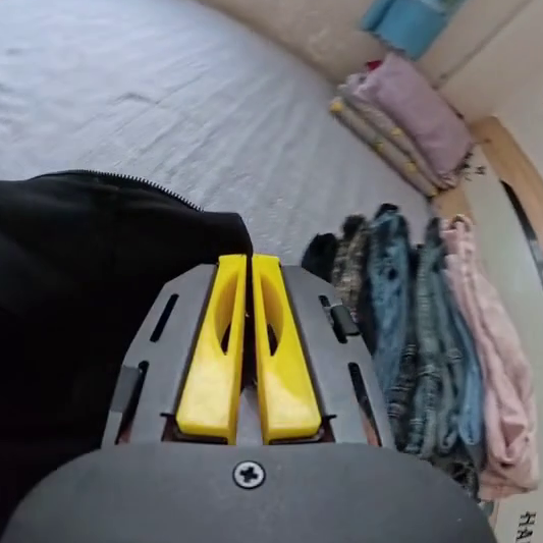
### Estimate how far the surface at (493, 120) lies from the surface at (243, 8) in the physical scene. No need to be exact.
1.48 m

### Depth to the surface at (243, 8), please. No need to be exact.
Roughly 1.12 m.

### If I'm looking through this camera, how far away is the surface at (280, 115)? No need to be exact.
It's about 0.87 m away.

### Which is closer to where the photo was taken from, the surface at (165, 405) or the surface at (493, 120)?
The surface at (165, 405) sits closer.

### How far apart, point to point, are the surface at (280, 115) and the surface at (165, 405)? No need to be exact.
My estimate is 0.98 m.

